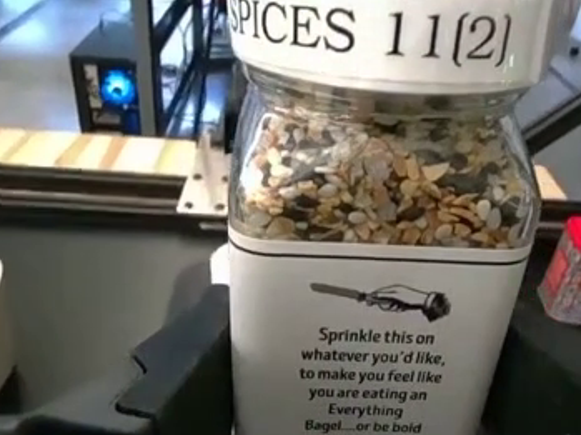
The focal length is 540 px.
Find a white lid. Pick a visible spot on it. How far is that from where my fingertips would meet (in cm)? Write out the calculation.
Where the fingertips would meet: at (349, 312), depth ≈ 11.0 cm
White lid: at (337, 5), depth ≈ 6.0 cm
Ahead = object depth - fingertip depth = 6.0 - 11.0 = -5.0 cm
Right of the fingertips ≈ -0.6 cm
Down from the fingertips ≈ -4.3 cm
Distance = sqrt(ahead^2 + right^2 + down^2) = sqrt((-5.0)^2 + (-0.6)^2 + (-4.3)^2) = 6.6 cm
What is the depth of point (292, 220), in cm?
7.0
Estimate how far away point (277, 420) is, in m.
0.084
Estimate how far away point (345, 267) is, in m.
0.072
